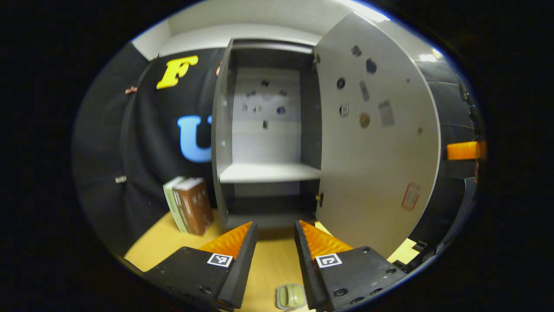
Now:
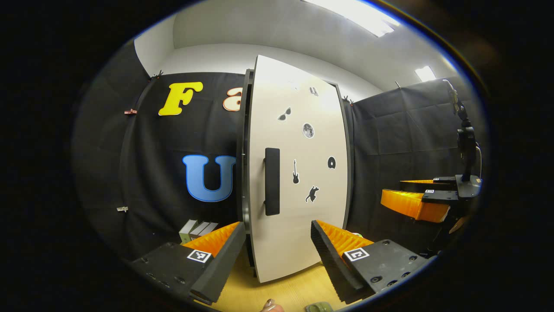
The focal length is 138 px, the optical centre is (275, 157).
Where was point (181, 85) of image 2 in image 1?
[177, 61]
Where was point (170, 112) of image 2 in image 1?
[167, 85]
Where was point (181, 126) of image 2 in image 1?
[177, 94]
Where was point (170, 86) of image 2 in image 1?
[168, 63]
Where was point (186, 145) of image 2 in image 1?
[181, 110]
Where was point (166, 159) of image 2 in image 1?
[163, 125]
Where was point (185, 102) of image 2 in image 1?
[181, 74]
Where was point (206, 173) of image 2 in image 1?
[198, 133]
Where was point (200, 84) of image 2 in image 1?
[195, 57]
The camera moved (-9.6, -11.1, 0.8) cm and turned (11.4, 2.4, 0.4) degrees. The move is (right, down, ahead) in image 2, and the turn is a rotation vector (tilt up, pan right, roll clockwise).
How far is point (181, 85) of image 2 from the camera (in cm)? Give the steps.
Same point in image 1: (177, 61)
Lens distortion: too large to triangulate
Depth by eye ≈ 71.1 cm
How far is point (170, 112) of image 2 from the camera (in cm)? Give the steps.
Same point in image 1: (167, 85)
Lens distortion: too large to triangulate
Depth by eye ≈ 67.4 cm
